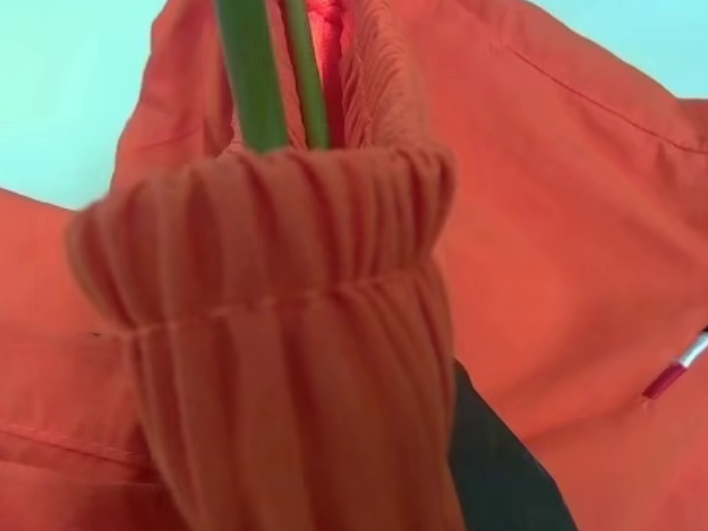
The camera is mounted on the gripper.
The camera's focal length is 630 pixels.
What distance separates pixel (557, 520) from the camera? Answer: ~6.2 centimeters.
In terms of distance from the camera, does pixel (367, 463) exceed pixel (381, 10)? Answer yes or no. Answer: No.
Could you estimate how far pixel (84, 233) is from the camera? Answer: ~6.0 centimeters.
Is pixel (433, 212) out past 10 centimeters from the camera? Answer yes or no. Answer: No.
